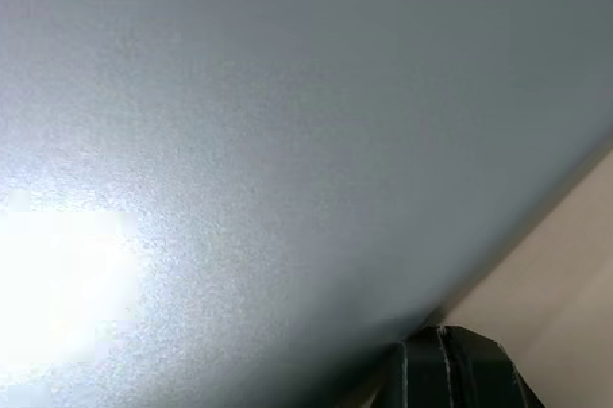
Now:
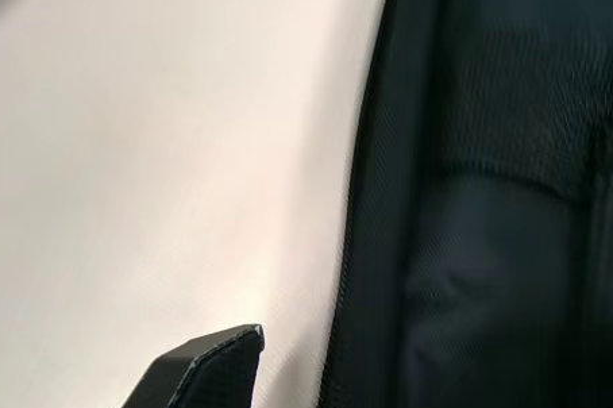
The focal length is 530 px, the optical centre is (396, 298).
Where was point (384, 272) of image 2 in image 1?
out of view
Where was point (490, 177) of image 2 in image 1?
out of view
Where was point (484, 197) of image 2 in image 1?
out of view
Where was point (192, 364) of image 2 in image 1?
on the gripper
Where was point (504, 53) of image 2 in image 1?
out of view
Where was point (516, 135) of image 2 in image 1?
out of view
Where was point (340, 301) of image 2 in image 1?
out of view
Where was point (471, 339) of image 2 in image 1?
out of view
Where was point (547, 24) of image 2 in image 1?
out of view
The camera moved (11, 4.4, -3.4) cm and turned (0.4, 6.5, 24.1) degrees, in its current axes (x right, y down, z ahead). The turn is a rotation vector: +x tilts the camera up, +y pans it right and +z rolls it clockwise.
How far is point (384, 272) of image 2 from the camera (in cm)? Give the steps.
In image 1: out of view, so can't triangulate
Depth by eye ≈ 11.4 cm
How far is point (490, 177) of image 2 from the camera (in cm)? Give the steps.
In image 1: out of view, so can't triangulate
Depth by eye ≈ 12.0 cm
